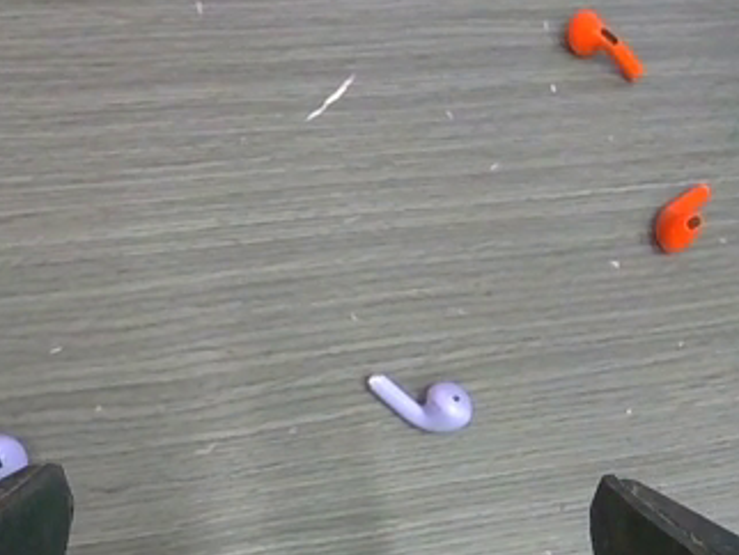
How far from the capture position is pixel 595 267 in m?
0.315

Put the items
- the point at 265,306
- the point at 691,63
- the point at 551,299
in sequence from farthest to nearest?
the point at 691,63, the point at 551,299, the point at 265,306

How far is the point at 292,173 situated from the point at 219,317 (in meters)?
0.057

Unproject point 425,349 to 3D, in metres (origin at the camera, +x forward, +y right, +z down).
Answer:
(0.291, 0.018, 0.024)

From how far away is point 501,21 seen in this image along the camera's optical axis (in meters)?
0.347

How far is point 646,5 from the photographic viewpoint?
365 mm

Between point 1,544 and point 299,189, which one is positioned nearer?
point 1,544

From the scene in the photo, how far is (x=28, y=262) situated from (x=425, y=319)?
126 millimetres

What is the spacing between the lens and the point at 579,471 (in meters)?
0.285

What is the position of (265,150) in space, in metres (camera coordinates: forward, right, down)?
(0.306, -0.035, -0.042)

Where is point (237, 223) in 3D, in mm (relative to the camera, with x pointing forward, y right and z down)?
(294, -43, -17)

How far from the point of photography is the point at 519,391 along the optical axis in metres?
0.292

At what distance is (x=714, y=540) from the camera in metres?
0.109

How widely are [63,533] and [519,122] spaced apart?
236 mm

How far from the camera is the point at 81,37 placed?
1.012ft

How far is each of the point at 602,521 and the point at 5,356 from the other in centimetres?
18.9

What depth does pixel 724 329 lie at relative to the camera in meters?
0.317

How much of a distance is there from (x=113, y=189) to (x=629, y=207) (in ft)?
0.585

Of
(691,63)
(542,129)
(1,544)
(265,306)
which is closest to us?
(1,544)

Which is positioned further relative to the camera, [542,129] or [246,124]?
[542,129]

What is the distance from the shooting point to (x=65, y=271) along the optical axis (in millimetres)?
276

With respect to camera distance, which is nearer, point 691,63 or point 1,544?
point 1,544

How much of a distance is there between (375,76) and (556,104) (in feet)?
0.221
